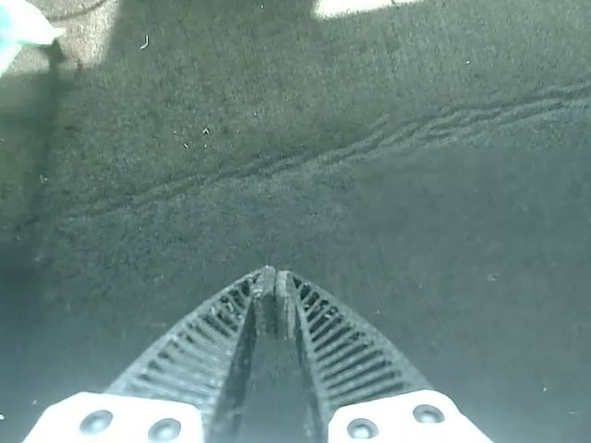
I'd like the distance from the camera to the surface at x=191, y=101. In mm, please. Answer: Around 285 mm.
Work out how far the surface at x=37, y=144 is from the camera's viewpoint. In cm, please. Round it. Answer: That's 29 cm.
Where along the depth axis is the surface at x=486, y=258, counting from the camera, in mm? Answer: 266 mm from the camera.
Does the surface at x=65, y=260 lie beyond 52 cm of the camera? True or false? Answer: false
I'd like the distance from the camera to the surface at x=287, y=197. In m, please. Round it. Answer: I'd say 0.28 m.
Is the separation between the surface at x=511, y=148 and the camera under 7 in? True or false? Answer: false
